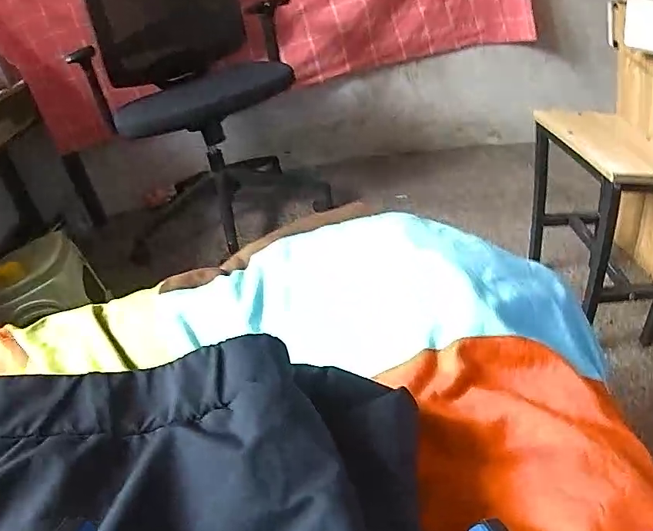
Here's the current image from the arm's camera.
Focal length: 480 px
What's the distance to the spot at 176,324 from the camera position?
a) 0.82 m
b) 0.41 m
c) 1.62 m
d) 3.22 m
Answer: b) 0.41 m
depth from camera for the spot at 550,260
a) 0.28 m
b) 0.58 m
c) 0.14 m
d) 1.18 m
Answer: d) 1.18 m
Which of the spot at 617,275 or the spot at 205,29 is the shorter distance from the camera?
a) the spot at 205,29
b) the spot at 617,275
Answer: b) the spot at 617,275
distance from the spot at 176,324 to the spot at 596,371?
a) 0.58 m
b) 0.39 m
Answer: b) 0.39 m
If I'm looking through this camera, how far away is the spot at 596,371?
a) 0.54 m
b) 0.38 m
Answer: b) 0.38 m
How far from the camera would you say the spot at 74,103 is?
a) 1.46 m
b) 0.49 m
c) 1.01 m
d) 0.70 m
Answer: a) 1.46 m
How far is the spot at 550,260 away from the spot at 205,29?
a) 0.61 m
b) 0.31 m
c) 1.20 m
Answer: c) 1.20 m
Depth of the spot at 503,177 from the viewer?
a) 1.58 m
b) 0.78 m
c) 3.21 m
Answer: a) 1.58 m
